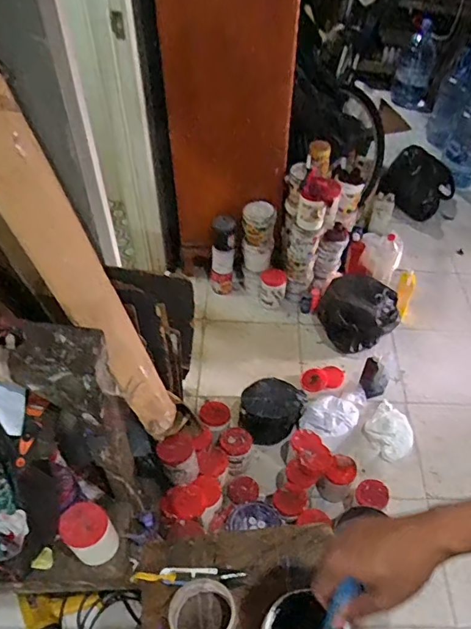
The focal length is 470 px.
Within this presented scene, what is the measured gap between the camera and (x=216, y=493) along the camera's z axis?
1.359 m

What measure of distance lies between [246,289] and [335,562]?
1.895 meters

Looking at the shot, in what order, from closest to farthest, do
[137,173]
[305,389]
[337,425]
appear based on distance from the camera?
1. [337,425]
2. [305,389]
3. [137,173]

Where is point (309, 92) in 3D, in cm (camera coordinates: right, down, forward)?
(33.6, -93.3, 229.5)

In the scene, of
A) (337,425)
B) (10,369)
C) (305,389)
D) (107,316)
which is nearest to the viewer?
(10,369)

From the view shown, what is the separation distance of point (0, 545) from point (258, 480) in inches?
32.62

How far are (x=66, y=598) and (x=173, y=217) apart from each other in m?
1.512

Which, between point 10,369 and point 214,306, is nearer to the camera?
point 10,369

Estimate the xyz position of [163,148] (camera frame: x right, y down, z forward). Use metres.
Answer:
(-0.257, -0.585, 1.953)

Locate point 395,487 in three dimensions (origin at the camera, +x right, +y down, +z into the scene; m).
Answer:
(0.563, 0.609, 1.539)

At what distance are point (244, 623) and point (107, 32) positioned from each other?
5.588 feet

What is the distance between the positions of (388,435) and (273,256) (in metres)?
0.925

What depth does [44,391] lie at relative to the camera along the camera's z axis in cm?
87.4

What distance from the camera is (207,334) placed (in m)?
2.029

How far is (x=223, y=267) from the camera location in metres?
2.188

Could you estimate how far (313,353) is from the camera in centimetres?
197.9

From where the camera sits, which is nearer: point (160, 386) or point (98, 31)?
point (160, 386)

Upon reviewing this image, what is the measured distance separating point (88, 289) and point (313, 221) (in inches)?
43.04

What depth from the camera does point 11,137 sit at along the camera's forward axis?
94.6 cm

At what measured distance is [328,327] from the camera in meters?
2.009

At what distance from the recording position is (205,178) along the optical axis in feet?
6.713

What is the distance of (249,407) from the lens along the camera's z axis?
1.552 meters

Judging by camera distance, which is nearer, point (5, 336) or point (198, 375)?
point (5, 336)
